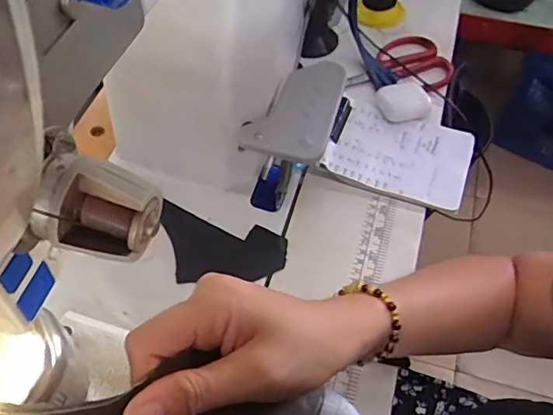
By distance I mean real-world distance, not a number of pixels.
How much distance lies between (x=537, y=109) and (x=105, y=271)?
1470 millimetres

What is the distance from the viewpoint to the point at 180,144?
1.494 ft

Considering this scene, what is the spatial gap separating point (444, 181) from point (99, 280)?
1.073 feet

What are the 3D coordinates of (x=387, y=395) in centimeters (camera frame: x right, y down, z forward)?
(8.6, 14.4, 40.5)

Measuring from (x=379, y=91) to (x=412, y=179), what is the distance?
0.407 feet

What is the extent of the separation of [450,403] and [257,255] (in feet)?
0.991

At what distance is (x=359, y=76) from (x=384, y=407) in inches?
14.77

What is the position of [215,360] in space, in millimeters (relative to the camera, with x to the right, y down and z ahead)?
(-27, 67, 230)

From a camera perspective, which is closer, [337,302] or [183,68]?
[337,302]

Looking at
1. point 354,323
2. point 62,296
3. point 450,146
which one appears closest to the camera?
point 354,323

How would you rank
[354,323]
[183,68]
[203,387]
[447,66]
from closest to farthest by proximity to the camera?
[203,387]
[354,323]
[183,68]
[447,66]

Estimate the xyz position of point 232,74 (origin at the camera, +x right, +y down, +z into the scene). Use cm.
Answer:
(-3.2, -9.6, 38.0)

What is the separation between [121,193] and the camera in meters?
0.109

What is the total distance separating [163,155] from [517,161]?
182.6cm

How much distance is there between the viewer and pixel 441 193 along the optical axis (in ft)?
1.630

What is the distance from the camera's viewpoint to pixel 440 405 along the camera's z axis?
0.588 meters

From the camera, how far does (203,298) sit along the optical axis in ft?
0.749

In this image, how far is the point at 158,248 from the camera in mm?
461

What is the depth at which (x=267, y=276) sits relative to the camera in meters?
0.459

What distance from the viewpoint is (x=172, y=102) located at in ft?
1.351

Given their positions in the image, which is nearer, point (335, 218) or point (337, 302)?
point (337, 302)

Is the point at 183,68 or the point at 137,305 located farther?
the point at 137,305

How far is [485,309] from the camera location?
367mm
